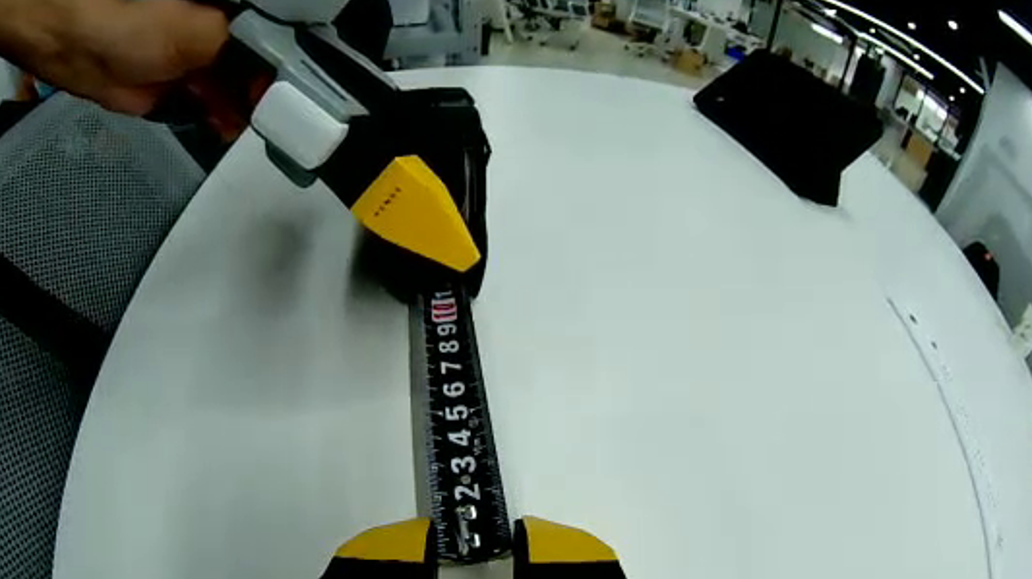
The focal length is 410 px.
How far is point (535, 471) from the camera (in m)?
0.145
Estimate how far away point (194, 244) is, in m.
0.226
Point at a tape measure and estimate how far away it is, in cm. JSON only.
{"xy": [469, 516], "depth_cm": 11.0}
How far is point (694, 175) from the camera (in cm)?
30.2
